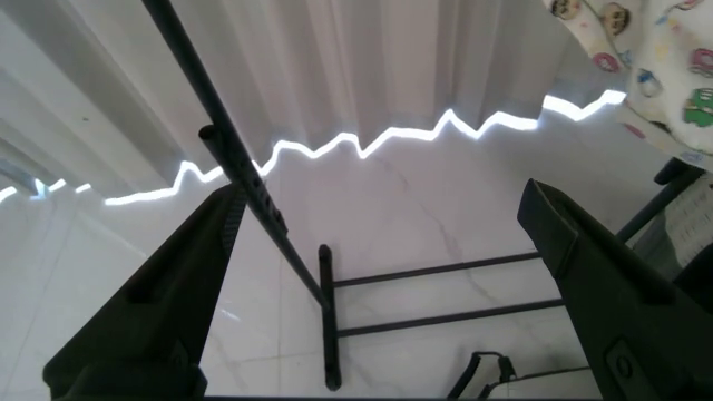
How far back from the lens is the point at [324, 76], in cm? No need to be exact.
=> It's about 105 cm away.
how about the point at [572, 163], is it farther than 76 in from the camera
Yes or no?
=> No
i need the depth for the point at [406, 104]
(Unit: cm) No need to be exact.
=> Its depth is about 116 cm.
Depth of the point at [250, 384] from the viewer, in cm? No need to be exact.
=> 95 cm.
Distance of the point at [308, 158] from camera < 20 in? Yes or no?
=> No
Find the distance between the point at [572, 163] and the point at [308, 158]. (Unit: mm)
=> Approximately 888 mm.
